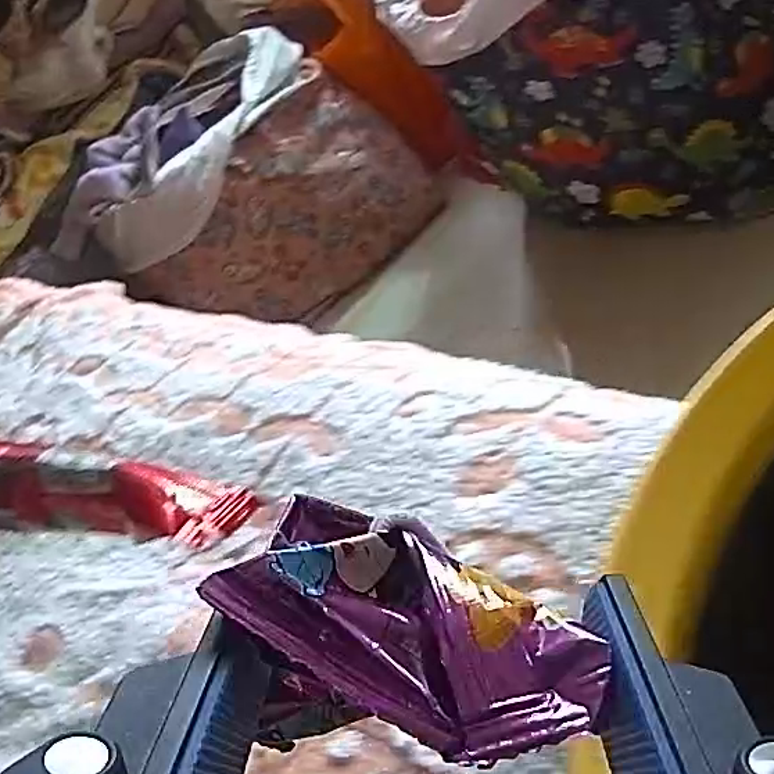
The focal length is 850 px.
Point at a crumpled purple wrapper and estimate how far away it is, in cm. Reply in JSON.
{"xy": [422, 629], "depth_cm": 10.4}
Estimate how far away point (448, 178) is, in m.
1.595
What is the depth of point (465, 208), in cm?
150.6
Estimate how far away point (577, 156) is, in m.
1.118
